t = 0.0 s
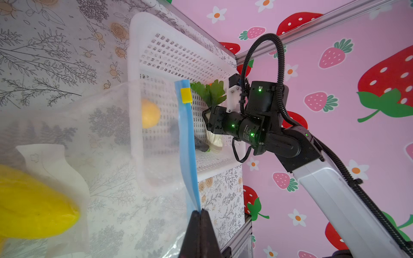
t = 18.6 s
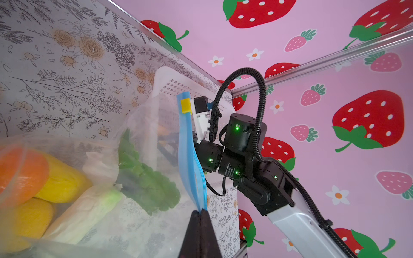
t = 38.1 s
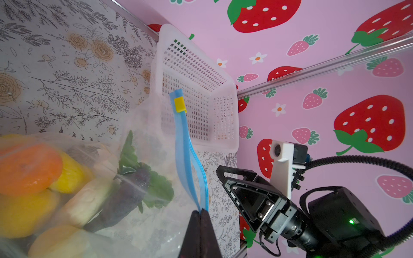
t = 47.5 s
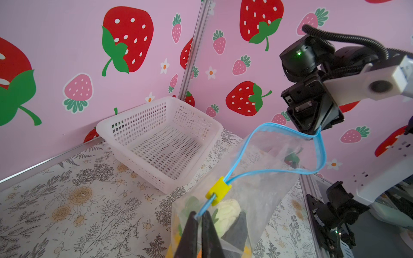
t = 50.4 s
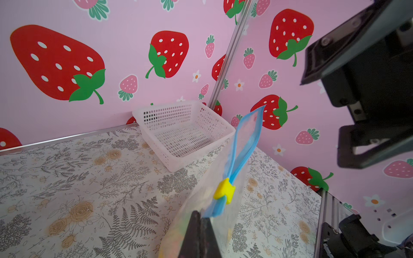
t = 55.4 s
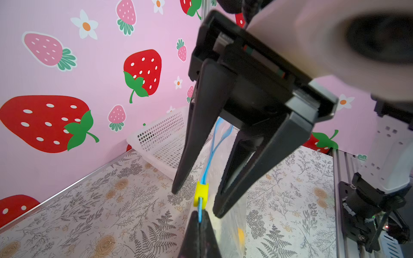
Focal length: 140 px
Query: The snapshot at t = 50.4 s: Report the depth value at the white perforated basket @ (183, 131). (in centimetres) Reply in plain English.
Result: The white perforated basket @ (183, 131) sits about 66.8 cm away.
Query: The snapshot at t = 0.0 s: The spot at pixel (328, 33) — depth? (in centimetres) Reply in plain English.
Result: That's 50.6 cm.
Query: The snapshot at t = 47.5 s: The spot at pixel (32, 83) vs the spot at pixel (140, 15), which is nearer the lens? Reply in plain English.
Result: The spot at pixel (32, 83) is nearer the lens.
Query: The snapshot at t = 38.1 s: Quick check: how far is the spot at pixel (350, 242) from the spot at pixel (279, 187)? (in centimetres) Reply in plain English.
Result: Just about 10.5 cm.
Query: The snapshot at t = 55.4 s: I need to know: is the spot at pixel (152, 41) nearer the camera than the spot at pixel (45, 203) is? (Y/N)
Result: N
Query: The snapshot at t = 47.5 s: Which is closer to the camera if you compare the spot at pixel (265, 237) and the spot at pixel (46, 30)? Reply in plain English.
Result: That would be the spot at pixel (46, 30).
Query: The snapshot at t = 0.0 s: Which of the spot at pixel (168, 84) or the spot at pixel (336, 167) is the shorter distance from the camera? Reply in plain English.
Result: That would be the spot at pixel (336, 167).
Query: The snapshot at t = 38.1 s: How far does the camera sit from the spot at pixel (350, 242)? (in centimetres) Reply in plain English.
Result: About 20.0 cm from the camera.
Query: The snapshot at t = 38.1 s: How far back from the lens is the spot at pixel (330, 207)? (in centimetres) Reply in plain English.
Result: Somewhere near 21.4 cm.
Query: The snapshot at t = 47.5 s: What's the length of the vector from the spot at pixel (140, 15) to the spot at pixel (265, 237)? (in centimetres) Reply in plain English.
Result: About 69.5 cm.
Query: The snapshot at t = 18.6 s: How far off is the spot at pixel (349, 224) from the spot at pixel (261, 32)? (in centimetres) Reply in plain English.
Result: Approximately 68.0 cm.
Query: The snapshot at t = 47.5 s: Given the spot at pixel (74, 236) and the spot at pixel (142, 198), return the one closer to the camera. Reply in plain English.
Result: The spot at pixel (74, 236), I think.
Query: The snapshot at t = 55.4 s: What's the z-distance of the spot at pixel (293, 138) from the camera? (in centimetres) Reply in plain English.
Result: Approximately 8.7 cm.
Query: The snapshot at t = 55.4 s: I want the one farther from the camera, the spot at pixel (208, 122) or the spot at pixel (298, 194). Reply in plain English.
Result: My answer is the spot at pixel (298, 194).
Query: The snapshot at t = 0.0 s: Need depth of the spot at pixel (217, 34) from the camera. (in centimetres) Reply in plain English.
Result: The camera is 54.8 cm from the spot at pixel (217, 34).
